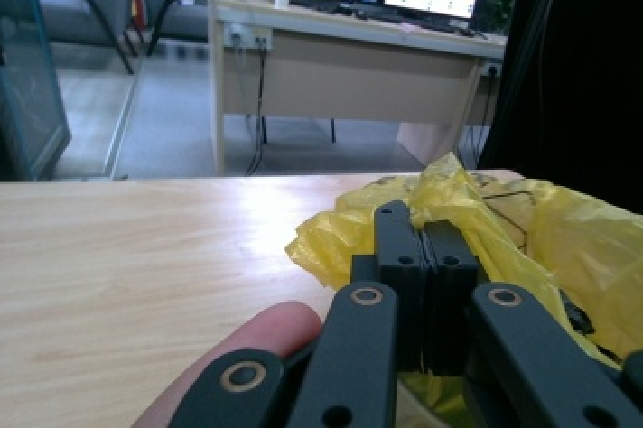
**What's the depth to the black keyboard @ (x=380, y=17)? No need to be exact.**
Looks like 175 cm.

